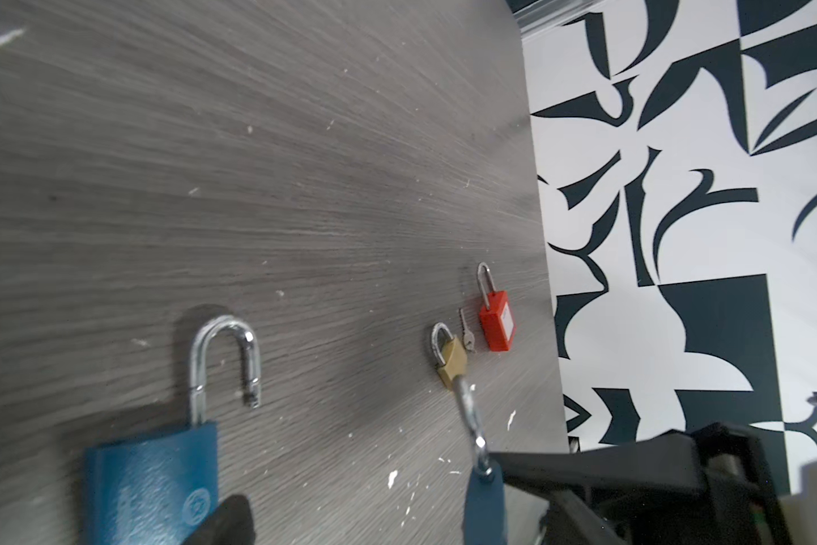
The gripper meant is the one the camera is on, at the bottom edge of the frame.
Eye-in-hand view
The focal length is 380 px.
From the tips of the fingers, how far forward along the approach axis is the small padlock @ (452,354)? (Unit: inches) About 7.5 in.
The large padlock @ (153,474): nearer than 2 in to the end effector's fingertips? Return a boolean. False
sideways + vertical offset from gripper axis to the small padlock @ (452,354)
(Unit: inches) Right by 1.9 in, then down by 3.3 in.
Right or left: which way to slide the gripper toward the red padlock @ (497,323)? Right.
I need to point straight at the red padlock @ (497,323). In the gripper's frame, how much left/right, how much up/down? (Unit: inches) Right by 4.1 in, then down by 3.9 in.
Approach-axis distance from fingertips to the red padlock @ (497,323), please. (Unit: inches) About 10.4 in.
